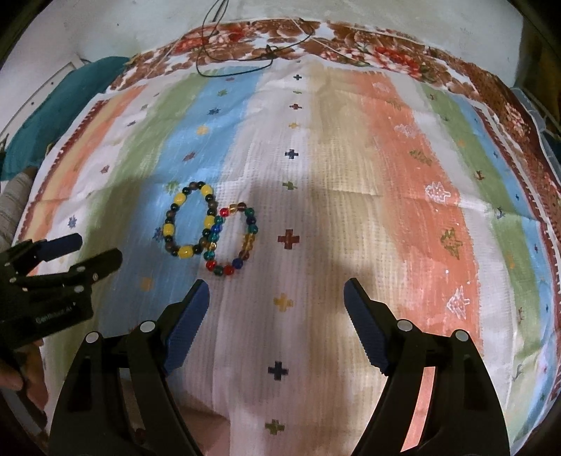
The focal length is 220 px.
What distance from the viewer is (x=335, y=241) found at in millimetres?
194

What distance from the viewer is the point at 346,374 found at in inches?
5.45

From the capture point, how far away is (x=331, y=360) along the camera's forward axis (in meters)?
0.145

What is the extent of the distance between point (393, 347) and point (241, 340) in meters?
0.130

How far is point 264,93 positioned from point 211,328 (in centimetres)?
36.6

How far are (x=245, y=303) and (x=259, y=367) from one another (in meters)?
0.056

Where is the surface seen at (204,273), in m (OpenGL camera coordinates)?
(-0.070, -0.040, -0.189)

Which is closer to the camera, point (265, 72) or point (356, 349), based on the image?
point (356, 349)

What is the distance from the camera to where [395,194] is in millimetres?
217

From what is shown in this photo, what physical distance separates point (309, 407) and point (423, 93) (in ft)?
1.997

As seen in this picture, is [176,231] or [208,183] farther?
[208,183]

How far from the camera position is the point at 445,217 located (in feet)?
0.662

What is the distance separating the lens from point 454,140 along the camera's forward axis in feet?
0.915

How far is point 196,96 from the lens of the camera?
34.5cm

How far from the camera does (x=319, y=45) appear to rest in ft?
1.428

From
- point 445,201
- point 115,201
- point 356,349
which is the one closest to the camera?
point 356,349

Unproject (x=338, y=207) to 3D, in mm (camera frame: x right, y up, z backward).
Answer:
(59, 22, -211)
